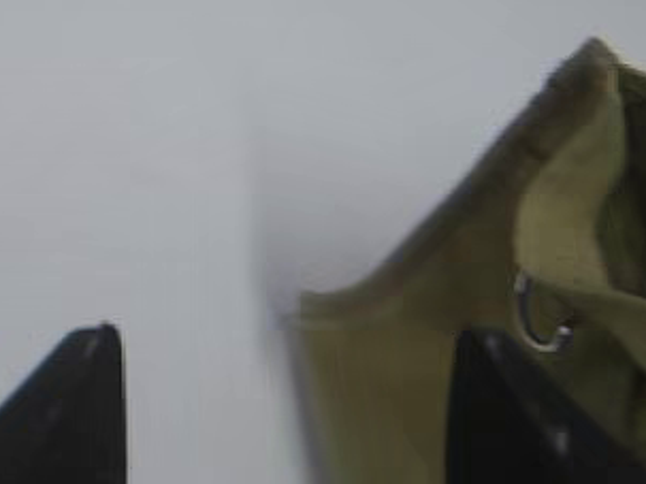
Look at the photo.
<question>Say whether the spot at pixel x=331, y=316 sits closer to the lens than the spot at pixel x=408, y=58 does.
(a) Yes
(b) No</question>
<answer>(a) Yes</answer>
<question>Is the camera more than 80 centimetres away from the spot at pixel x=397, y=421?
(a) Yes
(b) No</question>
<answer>(b) No</answer>
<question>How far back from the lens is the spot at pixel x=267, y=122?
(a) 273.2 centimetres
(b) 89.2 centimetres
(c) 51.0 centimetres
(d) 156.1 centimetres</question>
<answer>(c) 51.0 centimetres</answer>
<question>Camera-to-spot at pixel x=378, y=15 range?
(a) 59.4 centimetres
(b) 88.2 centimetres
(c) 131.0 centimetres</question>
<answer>(a) 59.4 centimetres</answer>
